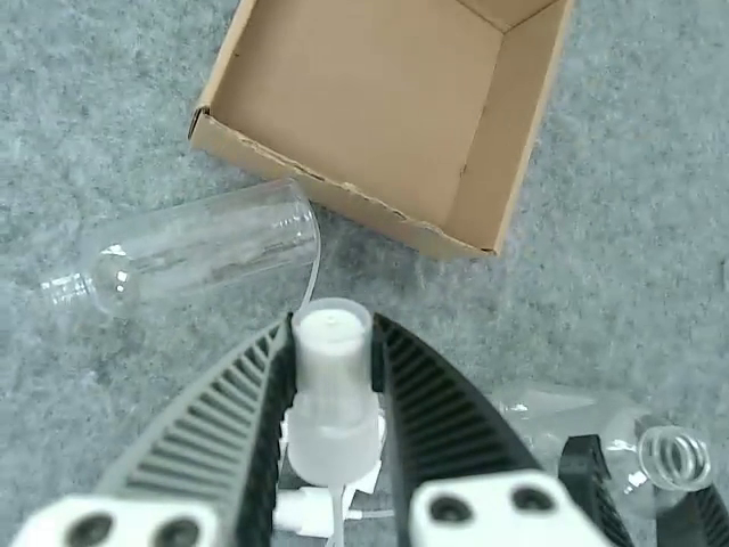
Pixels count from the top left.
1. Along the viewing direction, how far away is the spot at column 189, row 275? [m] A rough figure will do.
~0.24 m
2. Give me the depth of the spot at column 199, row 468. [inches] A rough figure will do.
~3 in
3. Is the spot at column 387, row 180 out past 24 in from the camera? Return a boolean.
false
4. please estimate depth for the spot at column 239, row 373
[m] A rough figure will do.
~0.11 m
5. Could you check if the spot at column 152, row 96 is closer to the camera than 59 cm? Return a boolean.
true
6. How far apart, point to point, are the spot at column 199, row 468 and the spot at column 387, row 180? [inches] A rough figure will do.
~9 in
